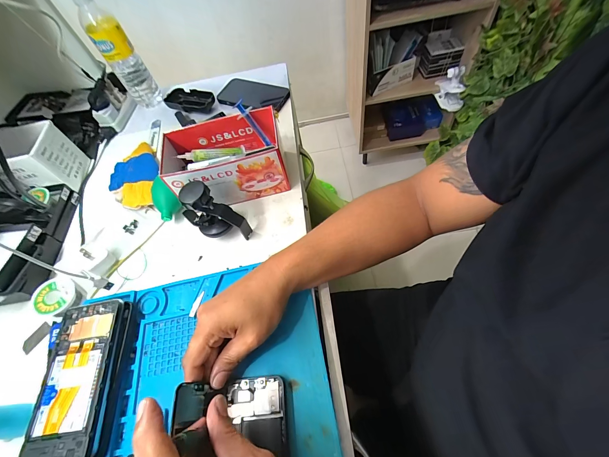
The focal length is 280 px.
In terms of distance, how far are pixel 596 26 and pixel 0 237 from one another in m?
1.143

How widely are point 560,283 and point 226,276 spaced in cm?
35.2

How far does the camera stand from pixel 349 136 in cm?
149.0

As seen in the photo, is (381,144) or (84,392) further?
(381,144)

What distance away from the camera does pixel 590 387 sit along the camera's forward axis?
0.181m

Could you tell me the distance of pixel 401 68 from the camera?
3.379ft

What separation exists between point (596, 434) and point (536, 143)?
0.663 ft

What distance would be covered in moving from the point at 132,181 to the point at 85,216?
0.102 m

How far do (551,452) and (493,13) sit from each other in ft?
3.620

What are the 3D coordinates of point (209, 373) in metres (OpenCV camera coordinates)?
(-0.102, 0.155, 0.299)

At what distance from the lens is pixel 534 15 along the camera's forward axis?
72.2 centimetres

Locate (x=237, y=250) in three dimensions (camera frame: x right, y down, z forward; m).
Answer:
(-0.101, 0.033, 0.418)

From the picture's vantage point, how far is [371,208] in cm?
36.7

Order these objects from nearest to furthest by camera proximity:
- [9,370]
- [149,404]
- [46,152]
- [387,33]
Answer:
[149,404]
[9,370]
[46,152]
[387,33]

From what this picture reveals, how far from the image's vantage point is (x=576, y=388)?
0.621 ft

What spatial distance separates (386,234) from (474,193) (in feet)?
0.352

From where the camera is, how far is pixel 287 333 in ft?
1.123

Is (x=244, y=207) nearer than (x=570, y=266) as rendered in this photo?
No

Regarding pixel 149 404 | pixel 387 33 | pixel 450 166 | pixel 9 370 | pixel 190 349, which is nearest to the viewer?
pixel 149 404

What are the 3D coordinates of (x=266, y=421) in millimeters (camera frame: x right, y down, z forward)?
(-40, 203, 295)

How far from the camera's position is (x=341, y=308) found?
544 mm

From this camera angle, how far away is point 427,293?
0.534 metres

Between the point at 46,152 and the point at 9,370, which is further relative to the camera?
the point at 46,152
